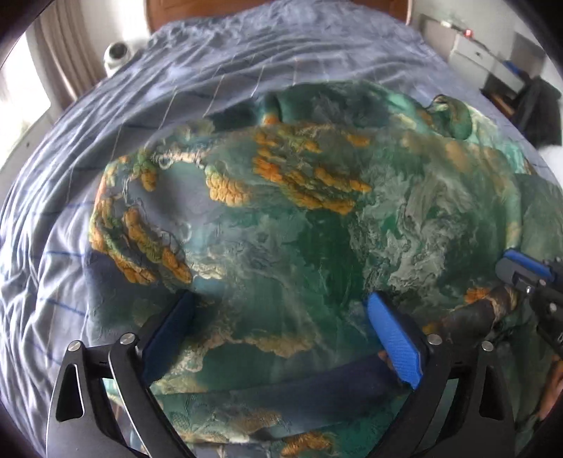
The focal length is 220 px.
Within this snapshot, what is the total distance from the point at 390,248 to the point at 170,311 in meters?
0.109

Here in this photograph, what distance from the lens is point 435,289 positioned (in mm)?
93

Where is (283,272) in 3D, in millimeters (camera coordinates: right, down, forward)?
(2, 18, 100)

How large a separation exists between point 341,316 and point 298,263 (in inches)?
1.28

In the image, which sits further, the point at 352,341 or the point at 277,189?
the point at 277,189

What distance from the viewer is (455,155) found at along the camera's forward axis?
0.371 ft

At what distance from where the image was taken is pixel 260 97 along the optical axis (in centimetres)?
16.0

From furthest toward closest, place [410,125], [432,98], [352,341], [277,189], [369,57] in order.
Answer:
[369,57]
[432,98]
[410,125]
[277,189]
[352,341]

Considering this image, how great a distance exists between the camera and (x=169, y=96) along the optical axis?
198 millimetres

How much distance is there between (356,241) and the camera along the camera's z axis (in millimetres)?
104

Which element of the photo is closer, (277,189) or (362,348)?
(362,348)

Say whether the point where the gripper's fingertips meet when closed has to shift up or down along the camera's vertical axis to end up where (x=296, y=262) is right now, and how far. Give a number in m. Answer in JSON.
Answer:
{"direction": "up", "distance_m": 0.021}

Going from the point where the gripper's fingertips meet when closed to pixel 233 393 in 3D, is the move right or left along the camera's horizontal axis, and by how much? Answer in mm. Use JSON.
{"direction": "left", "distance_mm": 21}

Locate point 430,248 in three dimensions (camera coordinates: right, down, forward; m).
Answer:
(0.081, 0.008, 0.097)

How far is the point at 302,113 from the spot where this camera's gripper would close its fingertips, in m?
0.125

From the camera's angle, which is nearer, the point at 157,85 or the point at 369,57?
the point at 157,85

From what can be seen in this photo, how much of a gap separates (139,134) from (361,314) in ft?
0.820

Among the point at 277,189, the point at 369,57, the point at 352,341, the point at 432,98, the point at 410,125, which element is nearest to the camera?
the point at 352,341

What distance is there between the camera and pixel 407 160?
112 millimetres

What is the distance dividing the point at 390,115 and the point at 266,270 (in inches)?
7.22

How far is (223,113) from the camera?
0.516 ft

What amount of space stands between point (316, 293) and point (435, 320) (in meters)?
0.067

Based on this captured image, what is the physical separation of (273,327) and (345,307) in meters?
0.035

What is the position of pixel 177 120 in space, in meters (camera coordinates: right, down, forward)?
(-0.109, -0.120, 0.191)

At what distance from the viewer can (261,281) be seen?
10.1cm

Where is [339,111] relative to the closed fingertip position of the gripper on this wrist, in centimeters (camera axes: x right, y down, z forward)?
(4.8, -13.5, 2.4)

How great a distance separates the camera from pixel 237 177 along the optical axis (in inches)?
4.40
